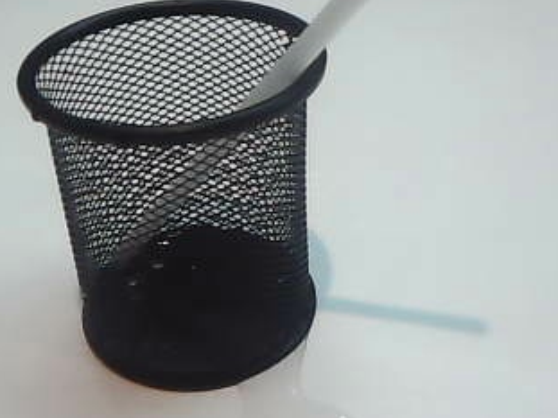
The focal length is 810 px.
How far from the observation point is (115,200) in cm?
22.6

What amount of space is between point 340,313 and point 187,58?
0.338 ft

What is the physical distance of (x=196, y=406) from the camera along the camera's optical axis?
0.836 ft

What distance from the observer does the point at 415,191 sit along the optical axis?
0.348m

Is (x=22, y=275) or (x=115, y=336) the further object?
(x=22, y=275)

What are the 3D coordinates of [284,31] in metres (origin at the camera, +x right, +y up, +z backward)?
(0.002, 0.056, -0.255)

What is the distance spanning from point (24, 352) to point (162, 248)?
0.072 meters

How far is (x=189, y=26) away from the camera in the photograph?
0.892 feet

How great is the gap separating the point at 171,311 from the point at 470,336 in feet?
0.327

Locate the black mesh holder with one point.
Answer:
(180, 194)

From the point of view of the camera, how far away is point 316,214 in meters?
0.336

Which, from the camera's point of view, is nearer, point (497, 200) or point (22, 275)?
point (22, 275)

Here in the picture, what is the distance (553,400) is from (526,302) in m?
0.044

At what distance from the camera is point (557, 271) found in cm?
30.3

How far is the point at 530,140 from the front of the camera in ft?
1.239

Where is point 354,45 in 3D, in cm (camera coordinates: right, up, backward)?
(4.3, 9.4, -47.2)

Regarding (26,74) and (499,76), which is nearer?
(26,74)

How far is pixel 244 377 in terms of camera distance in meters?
0.262
